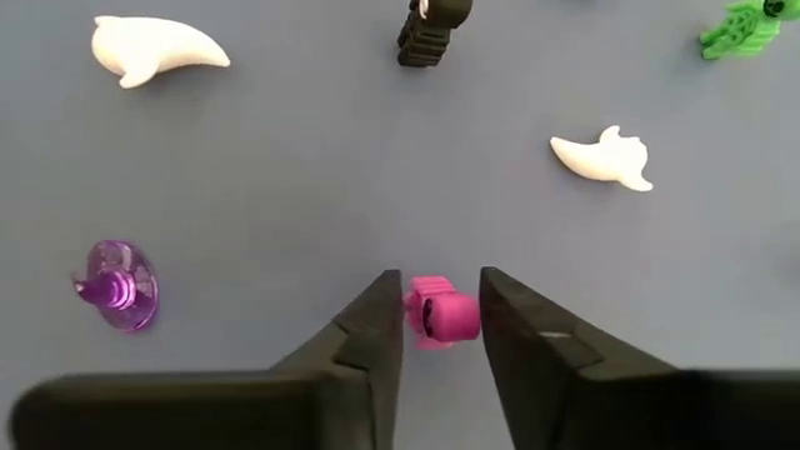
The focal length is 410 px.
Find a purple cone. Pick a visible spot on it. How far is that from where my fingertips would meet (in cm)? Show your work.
Where the fingertips would meet: at (437, 294), depth ≈ 10.9 cm
Purple cone: at (118, 286), depth ≈ 10.3 cm
Forward = object depth - fingertip depth = 10.3 - 10.9 = -0.6 cm
Right of the fingertips ≈ -8.2 cm
Down from the fingertips ≈ -0.3 cm
Distance = √(forward² + right² + down²) = √((-0.6)² + (-8.2)² + (-0.3)²) = 8.2 cm
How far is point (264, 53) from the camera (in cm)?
12.1
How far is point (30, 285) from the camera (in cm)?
10.1
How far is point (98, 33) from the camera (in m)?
0.102
